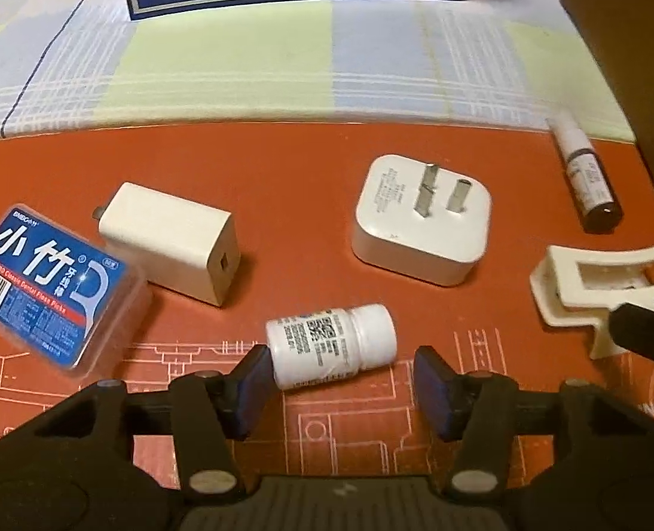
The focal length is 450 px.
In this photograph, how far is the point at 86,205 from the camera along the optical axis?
209 mm

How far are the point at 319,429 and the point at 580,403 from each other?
112 millimetres

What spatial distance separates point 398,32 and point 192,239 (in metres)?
0.231

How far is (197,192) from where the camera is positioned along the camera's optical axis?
0.714 feet

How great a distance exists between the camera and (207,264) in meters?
0.158

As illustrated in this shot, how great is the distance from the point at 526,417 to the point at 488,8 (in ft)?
1.186

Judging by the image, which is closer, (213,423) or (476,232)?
(213,423)

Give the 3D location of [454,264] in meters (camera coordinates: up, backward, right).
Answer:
(0.000, -0.184, 0.054)

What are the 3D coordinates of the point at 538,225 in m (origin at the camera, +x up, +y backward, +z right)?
(0.021, -0.225, 0.116)

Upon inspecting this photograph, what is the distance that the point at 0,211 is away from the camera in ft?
0.665

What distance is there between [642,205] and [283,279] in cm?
23.7

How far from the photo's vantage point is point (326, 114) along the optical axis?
24.7cm

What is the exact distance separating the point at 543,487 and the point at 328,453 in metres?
0.122

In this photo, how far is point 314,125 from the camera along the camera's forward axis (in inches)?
9.59

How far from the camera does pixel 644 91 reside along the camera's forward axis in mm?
250

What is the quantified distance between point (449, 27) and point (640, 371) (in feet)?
0.907

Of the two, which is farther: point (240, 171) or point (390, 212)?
point (240, 171)

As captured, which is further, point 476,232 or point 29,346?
point 476,232

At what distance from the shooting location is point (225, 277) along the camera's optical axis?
0.609ft

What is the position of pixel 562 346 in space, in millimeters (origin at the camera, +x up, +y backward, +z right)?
(-40, -193, 114)

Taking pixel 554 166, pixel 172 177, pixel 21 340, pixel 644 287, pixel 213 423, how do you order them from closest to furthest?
1. pixel 213 423
2. pixel 21 340
3. pixel 644 287
4. pixel 172 177
5. pixel 554 166

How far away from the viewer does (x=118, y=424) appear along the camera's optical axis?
7.6 cm

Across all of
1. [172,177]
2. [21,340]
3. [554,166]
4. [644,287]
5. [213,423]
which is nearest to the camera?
[213,423]
